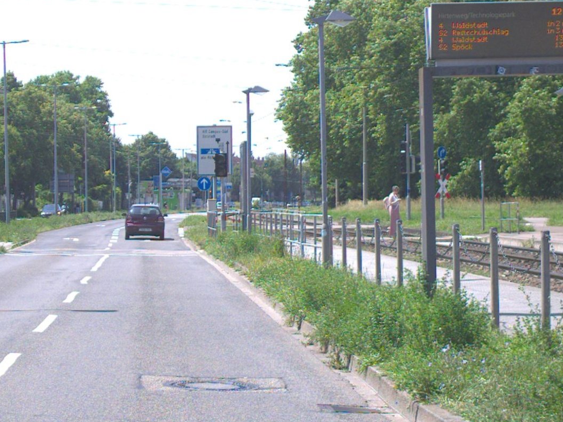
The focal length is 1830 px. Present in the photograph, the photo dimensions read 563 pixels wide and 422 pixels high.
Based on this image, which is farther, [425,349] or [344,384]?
[344,384]

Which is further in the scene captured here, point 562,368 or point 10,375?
point 10,375

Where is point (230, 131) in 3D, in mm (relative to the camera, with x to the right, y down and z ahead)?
(-2154, -3350, 77298)

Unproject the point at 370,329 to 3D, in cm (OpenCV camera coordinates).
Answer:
(80, 106, 1655)

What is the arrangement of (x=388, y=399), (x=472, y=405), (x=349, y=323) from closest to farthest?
(x=472, y=405)
(x=388, y=399)
(x=349, y=323)

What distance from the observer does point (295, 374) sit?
16969 millimetres

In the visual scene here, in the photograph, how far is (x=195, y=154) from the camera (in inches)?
3042

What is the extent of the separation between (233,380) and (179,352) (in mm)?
2991

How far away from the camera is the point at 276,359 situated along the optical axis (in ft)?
60.7

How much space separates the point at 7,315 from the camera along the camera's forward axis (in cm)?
2531

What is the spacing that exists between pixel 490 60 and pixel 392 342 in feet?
16.1

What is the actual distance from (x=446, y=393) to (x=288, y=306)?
13.1 metres

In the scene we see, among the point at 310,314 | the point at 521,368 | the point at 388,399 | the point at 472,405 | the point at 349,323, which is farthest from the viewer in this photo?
the point at 310,314

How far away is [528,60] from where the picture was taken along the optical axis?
19789mm

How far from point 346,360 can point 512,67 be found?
461 centimetres

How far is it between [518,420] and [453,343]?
303 centimetres

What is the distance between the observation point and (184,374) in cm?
1684

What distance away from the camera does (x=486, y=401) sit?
12.6 m

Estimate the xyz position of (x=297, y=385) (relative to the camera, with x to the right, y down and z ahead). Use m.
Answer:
(0.14, 1.51, 15.93)

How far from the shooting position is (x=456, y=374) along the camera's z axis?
1366 cm

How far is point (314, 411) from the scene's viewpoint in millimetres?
14091

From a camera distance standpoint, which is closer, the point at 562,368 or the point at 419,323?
the point at 562,368

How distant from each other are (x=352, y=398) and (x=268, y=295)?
15.7m
